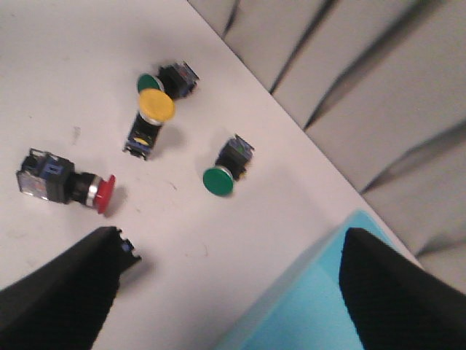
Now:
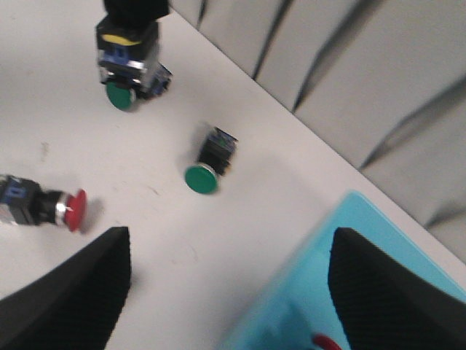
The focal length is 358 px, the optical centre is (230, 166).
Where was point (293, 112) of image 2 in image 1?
[305, 130]
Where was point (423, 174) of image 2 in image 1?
[420, 204]
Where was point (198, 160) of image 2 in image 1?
[216, 163]
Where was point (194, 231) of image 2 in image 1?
[206, 229]
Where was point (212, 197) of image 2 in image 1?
[227, 199]
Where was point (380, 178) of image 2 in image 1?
[379, 203]
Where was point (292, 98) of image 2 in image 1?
[305, 117]
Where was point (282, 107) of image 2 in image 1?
[295, 124]
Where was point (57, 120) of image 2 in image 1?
[90, 107]
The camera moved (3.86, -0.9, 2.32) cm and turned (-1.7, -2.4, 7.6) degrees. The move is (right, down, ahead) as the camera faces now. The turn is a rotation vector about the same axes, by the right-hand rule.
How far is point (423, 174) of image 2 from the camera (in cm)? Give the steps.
Match in image 1: (420, 204)
Lens distortion: small
With the camera's turn undone = (420, 204) rotated by (1.7, 2.4, -7.6) degrees = (442, 167)
Parallax in x = 442 − 423 = 19 px
Pixels from centre = 442 − 230 = 212 px
Depth = (focal length × move right − pixels from centre × move ahead) / parallax = (358 × 3.86 − 212 × 2.32) / 19 = (1381.88 − 491.84) / 19 = 890.04 / 19 = 46.8 cm
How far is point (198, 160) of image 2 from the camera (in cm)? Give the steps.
Match in image 1: (216, 163)
Lens distortion: small
With the camera's turn undone = (216, 163) rotated by (1.7, 2.4, -7.6) degrees = (230, 153)
Parallax in x = 230 − 198 = 32 px
Pixels from centre = 230 − 230 = 0 px
Depth = (focal length × move right − pixels from centre × move ahead) / parallax = (358 × 3.86 − 0 × 2.32) / 32 = (1381.88 − 0) / 32 = 1381.88 / 32 = 43.2 cm
